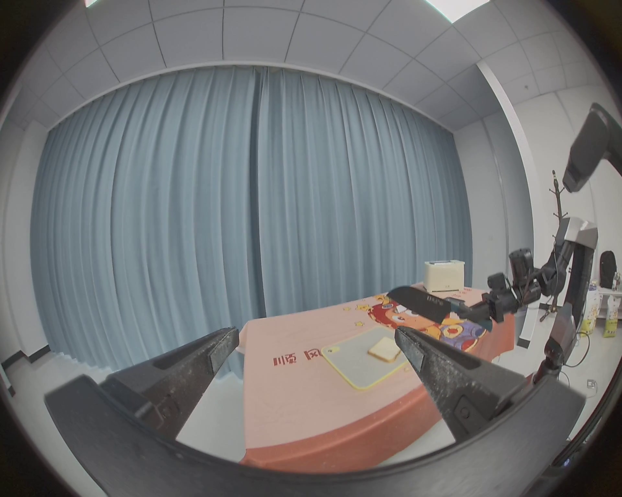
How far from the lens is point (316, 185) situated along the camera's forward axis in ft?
4.285

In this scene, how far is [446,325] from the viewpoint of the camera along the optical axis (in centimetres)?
47.4

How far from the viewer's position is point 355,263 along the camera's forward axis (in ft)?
4.637

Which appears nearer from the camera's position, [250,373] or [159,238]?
[250,373]

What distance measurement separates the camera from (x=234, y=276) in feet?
3.648

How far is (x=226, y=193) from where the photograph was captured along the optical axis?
1.084m

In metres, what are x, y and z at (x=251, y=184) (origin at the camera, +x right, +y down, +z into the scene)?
(-0.440, -0.462, 1.146)

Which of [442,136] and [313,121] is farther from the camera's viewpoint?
[442,136]

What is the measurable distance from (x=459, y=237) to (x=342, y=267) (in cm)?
204.7

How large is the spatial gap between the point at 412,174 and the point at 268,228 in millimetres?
1682

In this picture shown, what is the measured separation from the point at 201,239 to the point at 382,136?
6.445ft

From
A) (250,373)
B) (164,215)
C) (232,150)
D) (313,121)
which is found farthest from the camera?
(313,121)

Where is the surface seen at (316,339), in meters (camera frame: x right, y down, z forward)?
(0.019, 0.309, 0.523)

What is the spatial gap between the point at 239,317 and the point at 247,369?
84.6 cm

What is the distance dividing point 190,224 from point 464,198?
352.6 centimetres

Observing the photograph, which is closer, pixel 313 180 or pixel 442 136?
pixel 313 180

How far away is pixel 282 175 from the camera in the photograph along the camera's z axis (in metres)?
1.207

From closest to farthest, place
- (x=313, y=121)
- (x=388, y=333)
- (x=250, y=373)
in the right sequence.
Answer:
(x=250, y=373) < (x=388, y=333) < (x=313, y=121)

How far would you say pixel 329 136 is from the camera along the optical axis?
1.328 m

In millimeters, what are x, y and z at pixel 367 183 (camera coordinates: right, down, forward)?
(515, -594, 1458)

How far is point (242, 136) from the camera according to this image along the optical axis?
110.1 centimetres

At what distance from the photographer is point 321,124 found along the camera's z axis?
132.0 cm

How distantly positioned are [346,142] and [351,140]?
0.069 metres
